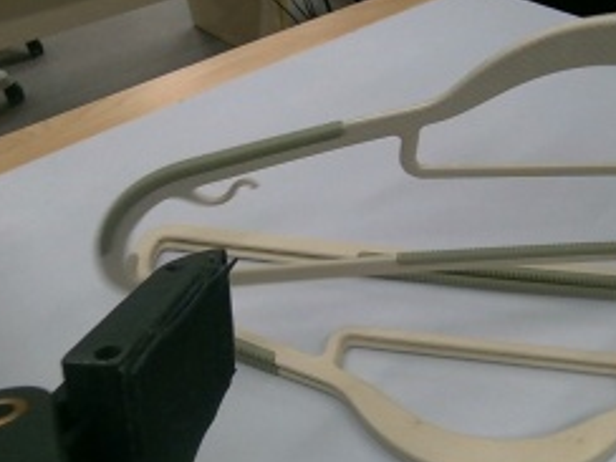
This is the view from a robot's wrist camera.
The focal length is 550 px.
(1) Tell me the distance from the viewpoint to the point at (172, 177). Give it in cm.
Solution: roughly 23.3 cm
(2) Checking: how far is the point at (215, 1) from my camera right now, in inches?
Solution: roughly 77.0 in
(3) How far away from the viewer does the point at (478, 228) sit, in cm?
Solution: roughly 33.6 cm
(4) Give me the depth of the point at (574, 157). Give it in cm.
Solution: roughly 38.0 cm
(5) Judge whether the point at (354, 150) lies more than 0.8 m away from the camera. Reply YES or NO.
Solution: NO
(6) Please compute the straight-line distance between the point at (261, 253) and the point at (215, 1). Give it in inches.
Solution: roughly 72.0 in
